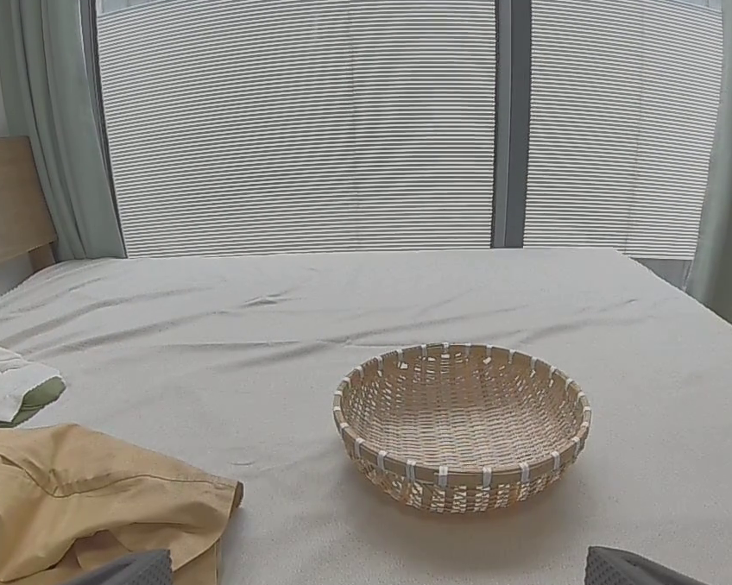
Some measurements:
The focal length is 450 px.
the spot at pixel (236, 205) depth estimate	1.521 m
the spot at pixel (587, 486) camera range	0.413 m
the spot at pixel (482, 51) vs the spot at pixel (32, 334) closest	the spot at pixel (32, 334)
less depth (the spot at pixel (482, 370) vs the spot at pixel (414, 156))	the spot at pixel (482, 370)
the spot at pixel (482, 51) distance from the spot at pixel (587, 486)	1.371 m
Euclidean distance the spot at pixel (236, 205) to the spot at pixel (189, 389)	0.998 m
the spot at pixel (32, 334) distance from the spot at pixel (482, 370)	0.948 m
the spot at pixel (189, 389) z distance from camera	0.648 m
